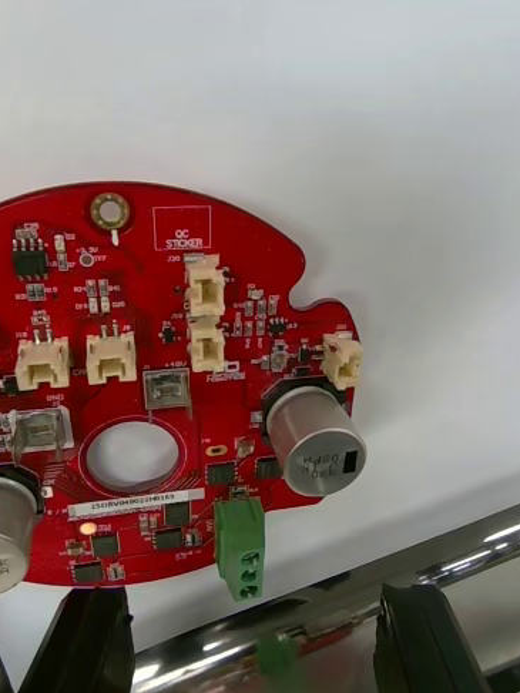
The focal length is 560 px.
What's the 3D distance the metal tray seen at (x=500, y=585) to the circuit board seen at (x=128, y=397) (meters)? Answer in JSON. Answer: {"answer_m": 0.101}
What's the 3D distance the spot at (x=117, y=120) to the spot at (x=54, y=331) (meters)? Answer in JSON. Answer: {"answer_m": 0.039}
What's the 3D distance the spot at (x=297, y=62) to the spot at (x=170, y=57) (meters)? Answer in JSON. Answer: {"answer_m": 0.023}
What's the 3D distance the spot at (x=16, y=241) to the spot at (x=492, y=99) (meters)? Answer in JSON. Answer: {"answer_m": 0.095}
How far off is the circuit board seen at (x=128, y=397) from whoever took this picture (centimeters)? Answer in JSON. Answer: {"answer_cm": 10.4}
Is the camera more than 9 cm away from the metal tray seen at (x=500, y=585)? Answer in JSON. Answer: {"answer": true}
